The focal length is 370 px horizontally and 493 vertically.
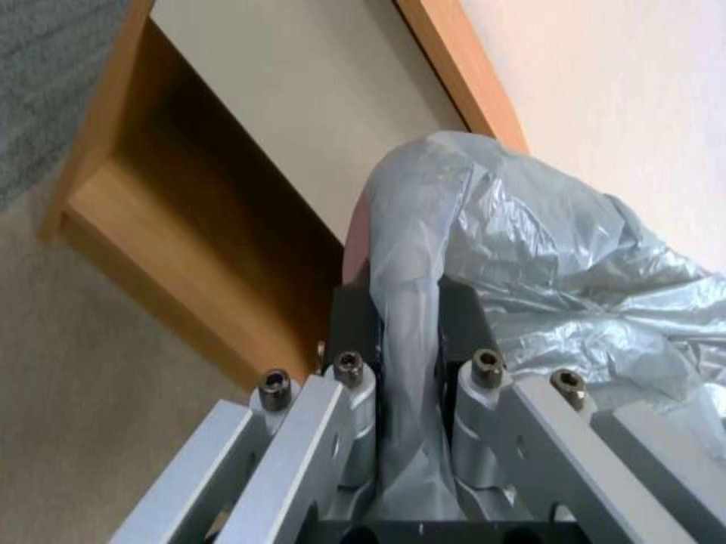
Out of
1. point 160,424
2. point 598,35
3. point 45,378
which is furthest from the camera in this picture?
point 598,35

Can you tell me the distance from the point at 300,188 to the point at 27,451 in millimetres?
319

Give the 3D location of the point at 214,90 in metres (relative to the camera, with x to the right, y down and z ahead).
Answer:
(-0.124, -0.114, 0.307)

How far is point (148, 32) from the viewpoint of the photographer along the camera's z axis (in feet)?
1.002

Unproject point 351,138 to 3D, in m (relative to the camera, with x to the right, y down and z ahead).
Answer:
(-0.010, -0.085, 0.313)

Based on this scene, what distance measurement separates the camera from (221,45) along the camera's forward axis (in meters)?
0.288

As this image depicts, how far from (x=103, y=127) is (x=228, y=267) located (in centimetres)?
20.4

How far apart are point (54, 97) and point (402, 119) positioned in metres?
0.492

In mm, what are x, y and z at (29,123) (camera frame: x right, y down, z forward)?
(-414, -138, 454)

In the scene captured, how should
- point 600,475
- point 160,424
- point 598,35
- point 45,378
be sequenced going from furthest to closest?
point 598,35 → point 160,424 → point 45,378 → point 600,475

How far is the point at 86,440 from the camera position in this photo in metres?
0.383

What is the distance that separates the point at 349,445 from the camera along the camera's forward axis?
3.44 inches

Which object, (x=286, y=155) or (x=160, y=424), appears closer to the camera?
(x=286, y=155)

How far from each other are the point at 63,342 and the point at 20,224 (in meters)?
0.113

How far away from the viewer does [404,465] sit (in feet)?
0.320

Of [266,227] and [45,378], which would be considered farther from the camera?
[266,227]

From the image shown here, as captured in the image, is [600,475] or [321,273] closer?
[600,475]

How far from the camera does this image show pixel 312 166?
1.092 ft

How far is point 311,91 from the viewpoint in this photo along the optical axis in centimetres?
29.7

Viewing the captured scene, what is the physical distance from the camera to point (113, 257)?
42.7 centimetres

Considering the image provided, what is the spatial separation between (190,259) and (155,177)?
93mm

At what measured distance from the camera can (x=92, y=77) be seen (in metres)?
0.541

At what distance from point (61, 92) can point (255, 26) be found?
401 millimetres
